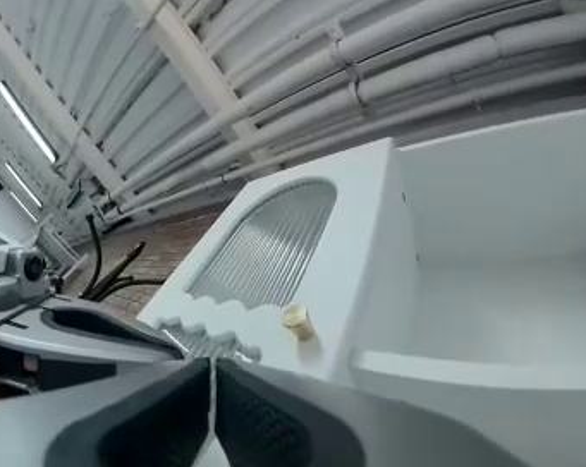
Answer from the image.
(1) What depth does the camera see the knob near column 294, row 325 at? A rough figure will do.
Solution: 0.2 m
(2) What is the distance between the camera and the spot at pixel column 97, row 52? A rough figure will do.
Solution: 1.4 m
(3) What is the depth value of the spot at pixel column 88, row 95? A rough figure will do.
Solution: 1.8 m
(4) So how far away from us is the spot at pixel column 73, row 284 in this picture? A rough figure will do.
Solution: 1.8 m
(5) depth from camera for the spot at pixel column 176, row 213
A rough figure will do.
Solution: 2.0 m
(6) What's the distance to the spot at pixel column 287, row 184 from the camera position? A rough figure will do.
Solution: 0.5 m
